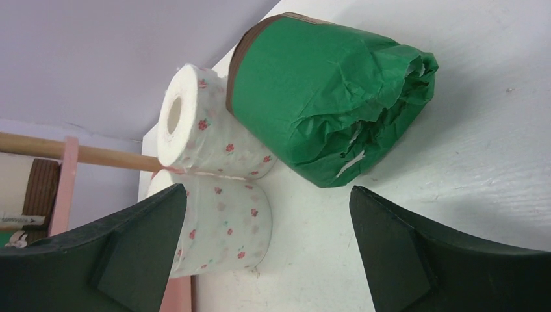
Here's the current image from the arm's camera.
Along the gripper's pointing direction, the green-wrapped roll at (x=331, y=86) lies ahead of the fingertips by 5.4 cm.
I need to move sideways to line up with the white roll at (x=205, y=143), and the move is 6.3 cm left.
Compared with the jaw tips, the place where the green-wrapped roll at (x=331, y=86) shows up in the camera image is higher.
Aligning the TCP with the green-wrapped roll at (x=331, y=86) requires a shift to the right.
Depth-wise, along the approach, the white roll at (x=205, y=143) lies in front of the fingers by 10.6 cm.
